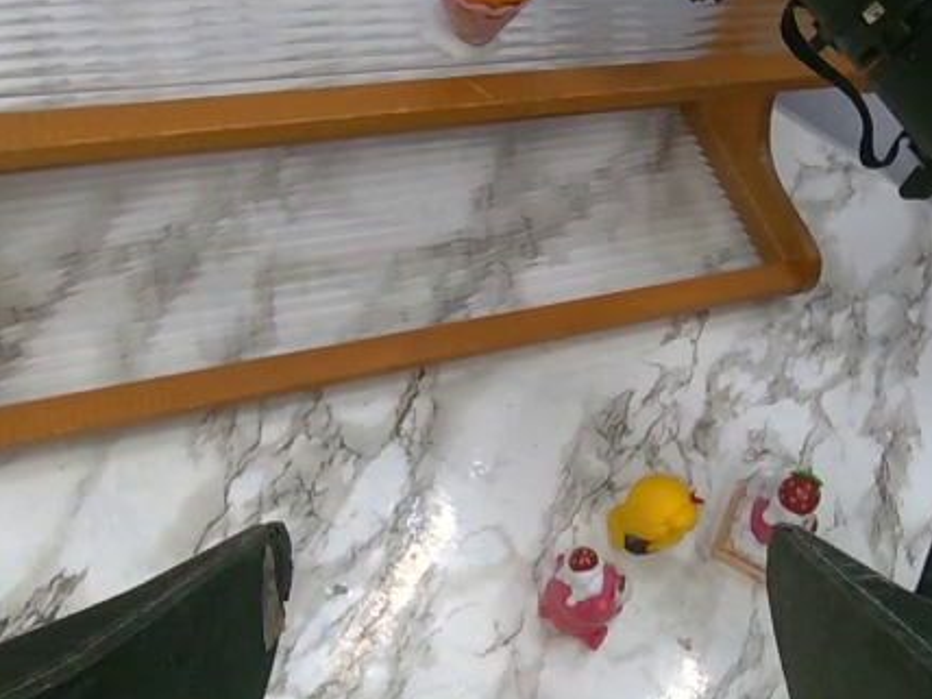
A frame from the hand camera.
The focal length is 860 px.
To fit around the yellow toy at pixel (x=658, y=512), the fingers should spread 0.033 m.
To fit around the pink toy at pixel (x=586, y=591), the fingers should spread 0.037 m.
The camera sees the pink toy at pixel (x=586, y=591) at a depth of 0.397 m.
